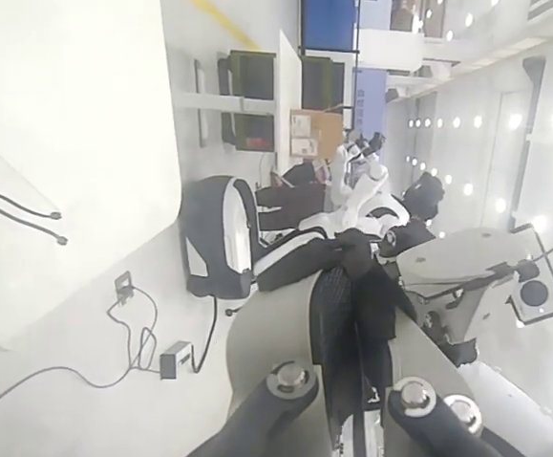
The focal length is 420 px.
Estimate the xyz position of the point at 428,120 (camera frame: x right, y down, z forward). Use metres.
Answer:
(2.449, -1.652, 6.606)

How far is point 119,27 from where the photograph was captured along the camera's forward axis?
1.613 ft

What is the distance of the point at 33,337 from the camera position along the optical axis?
54.67 inches

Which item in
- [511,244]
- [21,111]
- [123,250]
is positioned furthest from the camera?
[123,250]

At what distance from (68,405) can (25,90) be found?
56.51 inches

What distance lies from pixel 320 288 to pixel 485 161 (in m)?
6.96

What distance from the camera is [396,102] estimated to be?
6587 mm

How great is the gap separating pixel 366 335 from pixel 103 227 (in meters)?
0.38

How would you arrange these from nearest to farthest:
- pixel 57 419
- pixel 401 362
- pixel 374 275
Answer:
pixel 401 362 < pixel 374 275 < pixel 57 419

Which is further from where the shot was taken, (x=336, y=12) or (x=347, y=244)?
(x=336, y=12)

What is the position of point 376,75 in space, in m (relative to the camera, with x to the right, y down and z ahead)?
(1.517, -2.138, 6.258)

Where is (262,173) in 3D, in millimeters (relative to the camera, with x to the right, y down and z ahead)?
(-66, -454, 4014)

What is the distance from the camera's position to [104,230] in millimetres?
442

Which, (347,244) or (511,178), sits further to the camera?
(511,178)

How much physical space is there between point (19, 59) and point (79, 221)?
0.401 feet

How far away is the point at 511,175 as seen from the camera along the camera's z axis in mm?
5657

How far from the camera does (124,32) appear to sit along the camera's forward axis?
49.8 centimetres

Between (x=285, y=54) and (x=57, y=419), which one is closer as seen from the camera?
(x=57, y=419)

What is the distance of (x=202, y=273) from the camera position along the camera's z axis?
96.49 inches

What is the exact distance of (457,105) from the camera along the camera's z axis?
650.6cm

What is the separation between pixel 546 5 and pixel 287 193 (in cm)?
460.4

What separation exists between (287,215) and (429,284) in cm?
281.3

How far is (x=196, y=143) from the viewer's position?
8.828 feet
